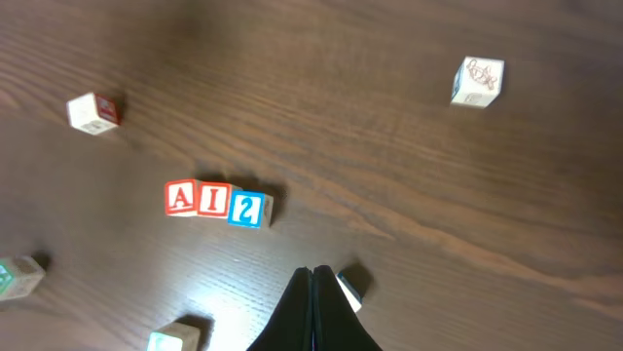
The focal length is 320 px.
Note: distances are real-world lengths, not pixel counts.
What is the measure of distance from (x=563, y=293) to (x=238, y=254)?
0.888 ft

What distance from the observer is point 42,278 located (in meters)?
0.328

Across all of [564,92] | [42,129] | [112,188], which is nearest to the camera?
[564,92]

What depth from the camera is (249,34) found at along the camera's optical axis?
0.337m

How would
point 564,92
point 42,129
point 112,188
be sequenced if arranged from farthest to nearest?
point 42,129
point 112,188
point 564,92

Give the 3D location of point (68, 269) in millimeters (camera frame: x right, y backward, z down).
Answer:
(-249, -325, 99)

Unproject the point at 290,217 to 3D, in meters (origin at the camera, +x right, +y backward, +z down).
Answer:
(-0.017, -0.294, 0.041)

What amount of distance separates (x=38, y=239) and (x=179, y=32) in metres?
0.272

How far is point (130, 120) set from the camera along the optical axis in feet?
1.128

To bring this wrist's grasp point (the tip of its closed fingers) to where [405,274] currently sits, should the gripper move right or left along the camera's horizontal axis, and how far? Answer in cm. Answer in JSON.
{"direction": "right", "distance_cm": 8.3}

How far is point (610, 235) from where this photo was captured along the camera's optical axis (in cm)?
24.7

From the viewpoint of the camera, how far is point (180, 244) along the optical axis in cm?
30.8

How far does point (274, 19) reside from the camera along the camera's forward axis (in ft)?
1.099

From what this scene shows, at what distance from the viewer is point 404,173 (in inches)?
11.15

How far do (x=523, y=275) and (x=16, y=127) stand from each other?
54.9 cm

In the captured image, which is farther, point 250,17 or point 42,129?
point 42,129

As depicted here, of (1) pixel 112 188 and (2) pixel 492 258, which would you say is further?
(1) pixel 112 188

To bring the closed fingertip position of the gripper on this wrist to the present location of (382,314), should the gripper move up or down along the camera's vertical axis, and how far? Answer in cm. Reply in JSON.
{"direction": "down", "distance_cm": 8.4}

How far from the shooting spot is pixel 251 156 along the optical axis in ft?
1.022

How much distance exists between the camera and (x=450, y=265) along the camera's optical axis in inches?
10.36

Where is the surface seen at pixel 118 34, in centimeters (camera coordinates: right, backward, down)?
(-22.4, -36.8, -16.4)

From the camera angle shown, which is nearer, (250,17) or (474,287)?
(474,287)

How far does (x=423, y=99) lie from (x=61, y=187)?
1.282 ft

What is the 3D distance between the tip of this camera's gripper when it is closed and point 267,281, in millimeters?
206

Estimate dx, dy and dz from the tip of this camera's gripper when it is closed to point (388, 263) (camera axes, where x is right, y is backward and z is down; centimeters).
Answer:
(7.0, -17.7, 4.2)

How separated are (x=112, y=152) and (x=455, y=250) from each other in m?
0.355

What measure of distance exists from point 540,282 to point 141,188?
0.374m
